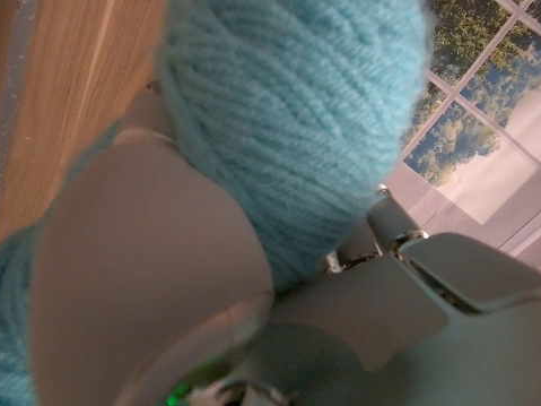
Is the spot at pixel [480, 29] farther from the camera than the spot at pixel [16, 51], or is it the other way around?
The spot at pixel [480, 29]

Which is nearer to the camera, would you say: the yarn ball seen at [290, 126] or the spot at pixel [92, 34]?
The yarn ball seen at [290, 126]

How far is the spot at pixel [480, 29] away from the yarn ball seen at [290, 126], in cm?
53.6 cm

